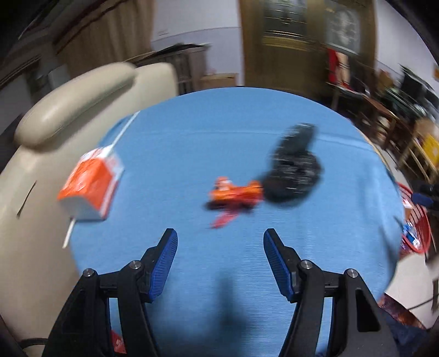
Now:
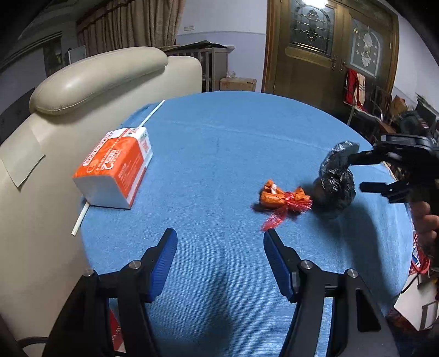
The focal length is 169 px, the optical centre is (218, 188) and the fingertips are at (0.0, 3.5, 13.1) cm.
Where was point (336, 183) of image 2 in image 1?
[292, 170]
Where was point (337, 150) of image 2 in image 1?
[289, 135]
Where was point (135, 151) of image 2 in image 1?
[102, 170]
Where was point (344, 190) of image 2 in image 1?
[301, 176]
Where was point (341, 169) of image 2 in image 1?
[298, 155]
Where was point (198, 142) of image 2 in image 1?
[169, 148]
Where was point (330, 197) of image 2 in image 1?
[286, 185]
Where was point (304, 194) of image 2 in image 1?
[257, 187]
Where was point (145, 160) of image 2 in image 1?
[114, 174]
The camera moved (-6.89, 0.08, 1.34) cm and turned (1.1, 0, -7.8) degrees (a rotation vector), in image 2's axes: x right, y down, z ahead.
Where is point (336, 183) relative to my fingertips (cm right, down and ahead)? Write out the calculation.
In image 1: (292, 170)
Lens distortion: too large to triangulate
Depth by eye ≈ 20.1 cm
Right of the camera ≈ 17.0 cm
Down from the camera ≈ -0.7 cm
From the fingertips = (right, down, depth) - fingertips = (17.0, -0.7, 20.1) - (0.0, 3.5, 13.1) = (17.0, -4.2, 7.0) cm
Is that point where the fingertips would close? no
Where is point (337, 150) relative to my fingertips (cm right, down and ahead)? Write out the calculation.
In image 1: (289, 135)
Lens distortion: too large to triangulate
Depth by eye ≈ 19.9 cm
Right of the camera ≈ 17.5 cm
Down from the camera ≈ -5.5 cm
From the fingertips = (right, down, depth) - fingertips = (17.5, -5.5, 19.9) - (0.0, 3.5, 13.1) = (17.5, -9.0, 6.8) cm
Is that point where the fingertips would close? no
